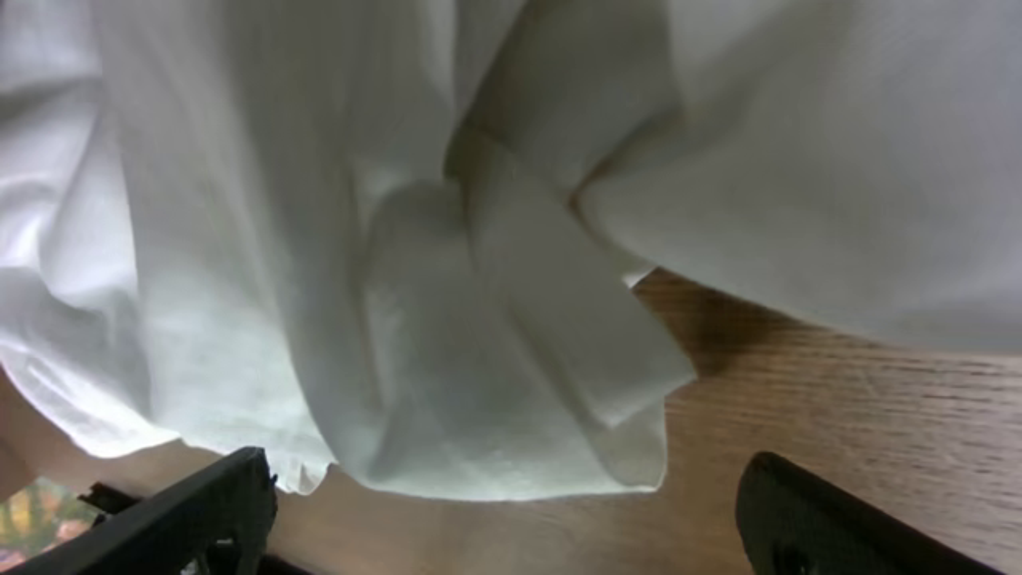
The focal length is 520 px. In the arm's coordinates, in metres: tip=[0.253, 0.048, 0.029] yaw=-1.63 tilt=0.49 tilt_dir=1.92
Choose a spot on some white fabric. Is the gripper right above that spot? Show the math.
White fabric: pixel (414, 272)
Where the gripper would land: (578, 349)
Gap right in the image ≈ -0.022 m
Gap up in the image ≈ 0.034 m
Image right, in the arm's axes = (cos(yaw), sin(yaw)) = (cos(-1.63), sin(-1.63)) = (-0.059, -0.998)
Image up, in the arm's axes = (-sin(yaw), cos(yaw)) = (0.998, -0.059)
Move = gap right × image right + gap up × image up = -0.022 × (-0.059, -0.998) + 0.034 × (0.998, -0.059) = (0.035, 0.020) m
New position = tip + move = (0.253, 0.048) + (0.035, 0.020) = (0.288, 0.068) m
Distance to move = √(0.035² + 0.020²) = 0.040 m
Lined up (within 0.02 m)? 0.040 ≥ 0.02, so no
